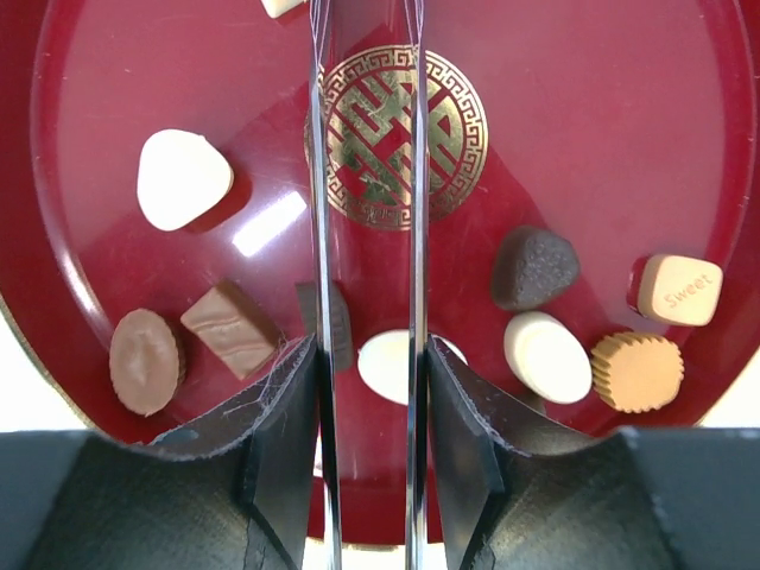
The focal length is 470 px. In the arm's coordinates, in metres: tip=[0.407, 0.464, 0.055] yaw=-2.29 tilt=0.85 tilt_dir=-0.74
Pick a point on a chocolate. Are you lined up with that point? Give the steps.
Chocolate: pixel (226, 320)
Where the gripper would land if it went straight down: (370, 342)
Offset right in the picture ≈ -0.052 m
Offset up in the picture ≈ 0.009 m
Picture right, in the arm's axes = (cos(yaw), sin(yaw)) = (cos(-2.29), sin(-2.29)) = (-0.659, -0.752)
Picture up, in the arm's axes = (-sin(yaw), cos(yaw)) = (0.752, -0.659)
Move = offset right · picture right + offset up · picture up = -0.052 · (-0.659, -0.752) + 0.009 · (0.752, -0.659) = (0.041, 0.033) m
Goal = tip + move = (0.407, 0.464) + (0.041, 0.033) = (0.448, 0.497) m
Distance to move = √(0.041² + 0.033²) = 0.053 m
Lined up (within 0.02 m)? 0.053 ≥ 0.02, so no
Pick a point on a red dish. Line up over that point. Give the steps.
Red dish: pixel (595, 121)
Where the gripper would land if it went straight down: (370, 342)
Offset right in the picture ≈ 0.088 m
Offset up in the picture ≈ 0.083 m
Picture right, in the arm's axes = (cos(yaw), sin(yaw)) = (cos(-2.29), sin(-2.29)) = (-0.659, -0.752)
Picture up, in the arm's axes = (-sin(yaw), cos(yaw)) = (0.752, -0.659)
Move = offset right · picture right + offset up · picture up = 0.088 · (-0.659, -0.752) + 0.083 · (0.752, -0.659) = (0.004, -0.121) m
Goal = tip + move = (0.407, 0.464) + (0.004, -0.121) = (0.411, 0.343) m
Distance to move = √(0.004² + (-0.121)²) = 0.121 m
Lined up to begin with (within 0.02 m)? 0.121 ≥ 0.02, so no
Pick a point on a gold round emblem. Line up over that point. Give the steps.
Gold round emblem: pixel (368, 89)
Where the gripper would land if it went straight down: (370, 342)
Offset right in the picture ≈ 0.000 m
Offset up in the picture ≈ 0.096 m
Picture right, in the arm's axes = (cos(yaw), sin(yaw)) = (cos(-2.29), sin(-2.29)) = (-0.659, -0.752)
Picture up, in the arm's axes = (-sin(yaw), cos(yaw)) = (0.752, -0.659)
Move = offset right · picture right + offset up · picture up = 0.000 · (-0.659, -0.752) + 0.096 · (0.752, -0.659) = (0.072, -0.063) m
Goal = tip + move = (0.407, 0.464) + (0.072, -0.063) = (0.479, 0.401) m
Distance to move = √(0.072² + (-0.063)²) = 0.096 m
Lined up to begin with (within 0.02 m)? 0.096 ≥ 0.02, so no
